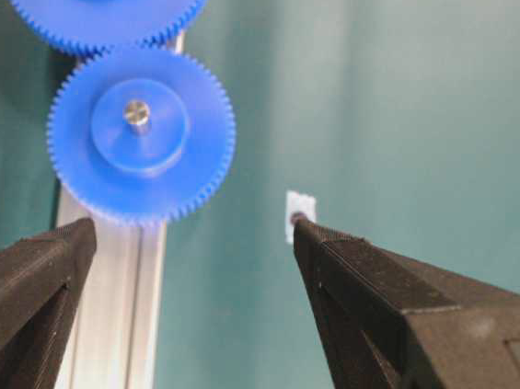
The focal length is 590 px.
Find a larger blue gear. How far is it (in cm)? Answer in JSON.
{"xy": [81, 23], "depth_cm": 31.7}
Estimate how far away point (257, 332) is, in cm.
33.5
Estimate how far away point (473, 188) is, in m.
0.370
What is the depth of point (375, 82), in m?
0.391
